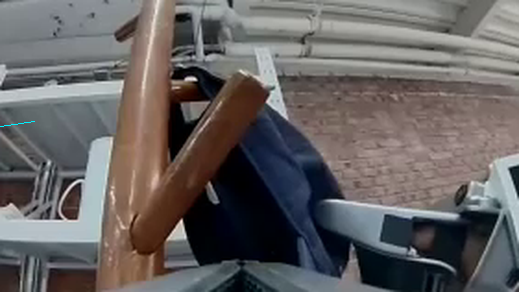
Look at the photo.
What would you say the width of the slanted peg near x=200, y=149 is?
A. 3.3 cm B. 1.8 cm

B

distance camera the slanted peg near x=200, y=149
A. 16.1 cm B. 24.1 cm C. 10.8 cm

C

